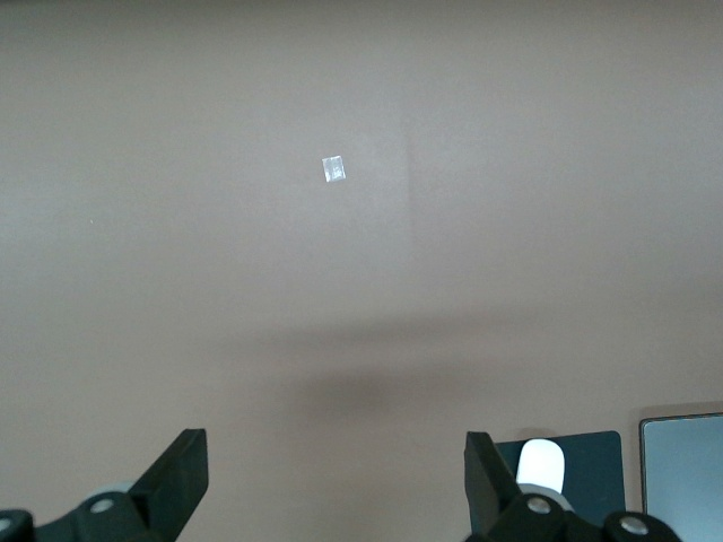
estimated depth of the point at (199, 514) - 59.9 centimeters
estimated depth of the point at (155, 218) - 56.3 centimeters
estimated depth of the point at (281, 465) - 58.8 centimeters
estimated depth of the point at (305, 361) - 57.3 centimeters
